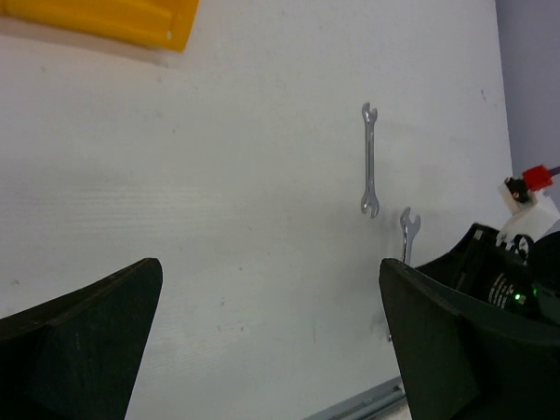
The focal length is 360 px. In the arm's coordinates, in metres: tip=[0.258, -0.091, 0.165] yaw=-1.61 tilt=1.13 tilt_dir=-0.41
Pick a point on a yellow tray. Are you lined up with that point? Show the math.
Yellow tray: pixel (145, 20)
Spot straight below the gripper: (141, 268)
Offset right in the picture ≈ -0.016 m
Offset up in the picture ≈ 0.185 m
Picture right, in the arm's axes = (cos(yaw), sin(yaw)) = (cos(-1.61), sin(-1.61)) = (-0.039, -0.999)
Picture up, in the arm's axes = (-sin(yaw), cos(yaw)) = (0.999, -0.039)
Move = offset right * picture right + offset up * picture up = -0.016 * (-0.039, -0.999) + 0.185 * (0.999, -0.039) = (0.185, 0.009) m
Goal = tip + move = (0.258, -0.091) + (0.185, 0.009) = (0.443, -0.082) m
Length of the move = sqrt(0.185^2 + 0.009^2) = 0.185 m
Lined up (within 0.02 m)? 0.185 >= 0.02, so no
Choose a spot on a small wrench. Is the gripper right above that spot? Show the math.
Small wrench: pixel (370, 202)
Spot straight below the gripper: (141, 268)
Offset right in the picture ≈ 0.280 m
Offset up in the picture ≈ 0.083 m
Picture right, in the arm's axes = (cos(yaw), sin(yaw)) = (cos(-1.61), sin(-1.61)) = (-0.039, -0.999)
Picture up, in the arm's axes = (-sin(yaw), cos(yaw)) = (0.999, -0.039)
Move = offset right * picture right + offset up * picture up = 0.280 * (-0.039, -0.999) + 0.083 * (0.999, -0.039) = (0.072, -0.283) m
Goal = tip + move = (0.258, -0.091) + (0.072, -0.283) = (0.330, -0.374) m
Length of the move = sqrt(0.072^2 + (-0.283)^2) = 0.292 m
Lined up (within 0.02 m)? 0.292 >= 0.02, so no
